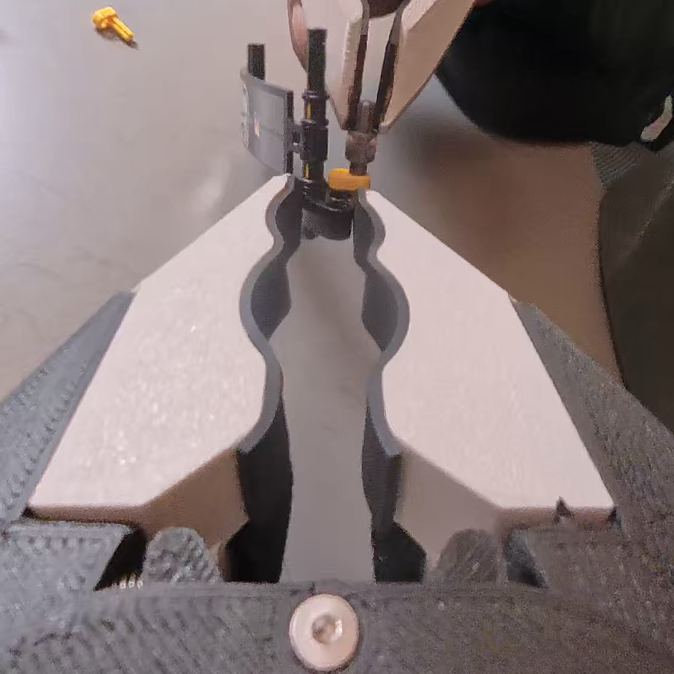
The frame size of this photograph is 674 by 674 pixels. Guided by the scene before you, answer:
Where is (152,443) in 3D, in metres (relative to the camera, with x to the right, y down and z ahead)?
(-0.023, 0.012, 0.074)

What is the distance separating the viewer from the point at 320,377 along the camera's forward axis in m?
0.202

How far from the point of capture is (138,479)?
2.76 inches

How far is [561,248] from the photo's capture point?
0.283 metres

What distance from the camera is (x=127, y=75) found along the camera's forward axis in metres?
0.228

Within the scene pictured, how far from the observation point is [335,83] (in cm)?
13.8

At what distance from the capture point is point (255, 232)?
10.9 cm

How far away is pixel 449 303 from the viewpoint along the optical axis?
0.311 feet

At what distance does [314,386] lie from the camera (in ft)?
0.658

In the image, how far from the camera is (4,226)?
181mm

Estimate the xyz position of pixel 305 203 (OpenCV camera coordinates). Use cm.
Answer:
(-0.8, -3.5, 14.0)

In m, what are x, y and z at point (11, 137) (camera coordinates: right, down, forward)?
(-0.118, -0.073, 0.195)
